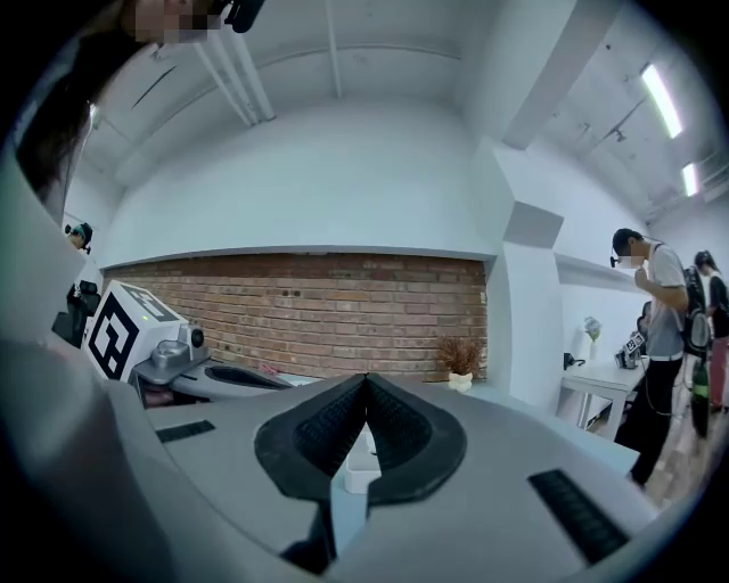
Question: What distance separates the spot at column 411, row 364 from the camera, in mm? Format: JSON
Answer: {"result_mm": 828}

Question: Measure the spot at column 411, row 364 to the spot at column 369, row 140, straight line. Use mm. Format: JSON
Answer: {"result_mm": 1420}

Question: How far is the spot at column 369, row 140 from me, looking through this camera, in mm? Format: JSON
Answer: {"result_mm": 952}

